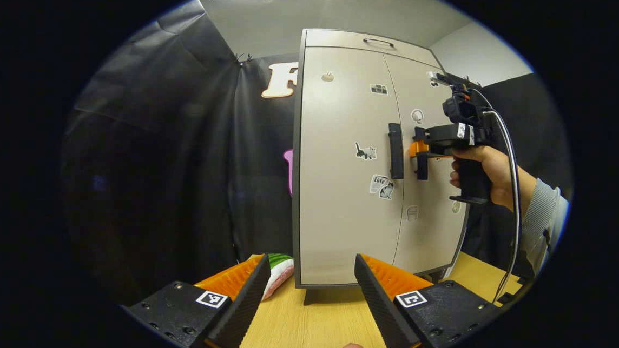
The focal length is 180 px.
> Looking at this photo, what's the depth of the spot at pixel 370,155?
The camera is 0.373 metres from the spot at pixel 370,155.
> please estimate depth for the spot at pixel 199,277
Looks like 0.502 metres.
> Range to the spot at pixel 330,135?
Somewhere near 0.379 metres.
> Estimate the camera's range to the spot at pixel 435,96.
0.367 metres from the camera.
> Please tell me whether the spot at pixel 442,168 or the spot at pixel 363,265 is farther from the camera.
Probably the spot at pixel 442,168.
> What is the depth value of the spot at pixel 428,164?
0.361 metres from the camera.
> How far is the spot at pixel 428,164 to the spot at pixel 199,277?
Roughly 0.948 metres.
